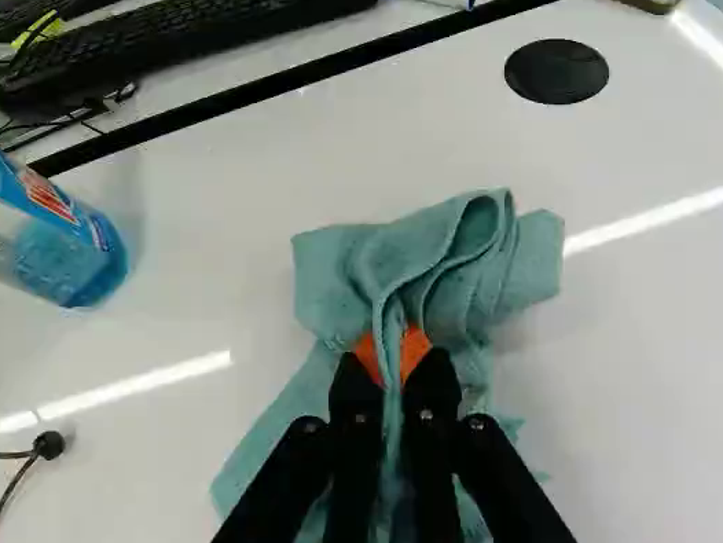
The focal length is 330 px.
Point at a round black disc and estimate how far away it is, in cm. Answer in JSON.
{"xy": [550, 70], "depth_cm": 29.8}
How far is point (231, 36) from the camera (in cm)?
36.0
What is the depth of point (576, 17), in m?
0.326
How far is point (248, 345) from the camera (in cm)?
22.9
